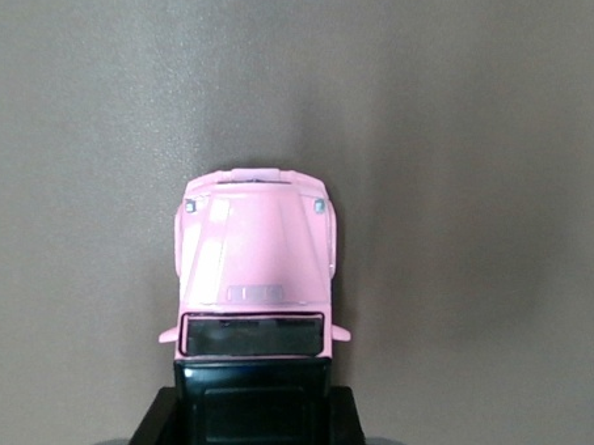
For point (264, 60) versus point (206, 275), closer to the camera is point (206, 275).
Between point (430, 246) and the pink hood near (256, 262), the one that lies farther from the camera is point (430, 246).
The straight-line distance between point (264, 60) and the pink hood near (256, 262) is 7.2 cm.
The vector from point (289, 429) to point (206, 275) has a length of 4.9 cm.
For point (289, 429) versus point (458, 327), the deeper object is point (458, 327).
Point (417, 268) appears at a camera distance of 18.6 cm.
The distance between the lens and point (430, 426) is 19.5 cm.
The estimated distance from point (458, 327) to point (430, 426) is 4.0 cm.
